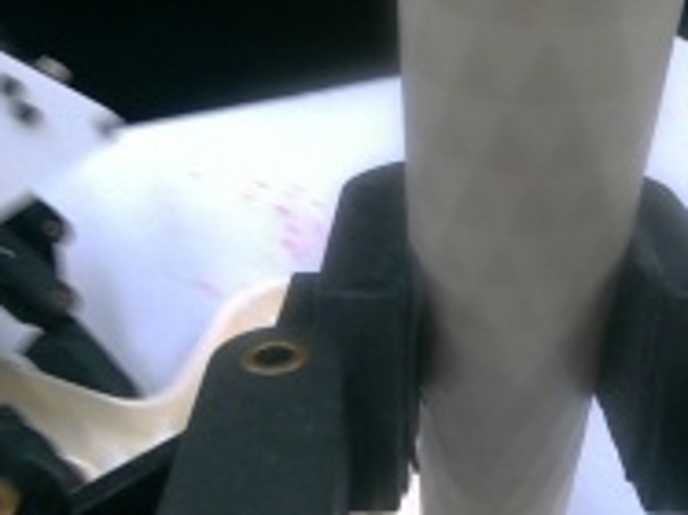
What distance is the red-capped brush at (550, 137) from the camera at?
6.8 cm

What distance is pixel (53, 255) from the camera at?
26.5 cm

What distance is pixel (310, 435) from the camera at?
6.3 cm

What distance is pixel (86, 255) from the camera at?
34.9 cm

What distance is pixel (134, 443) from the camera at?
27.0 cm

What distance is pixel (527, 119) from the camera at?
6.8 cm

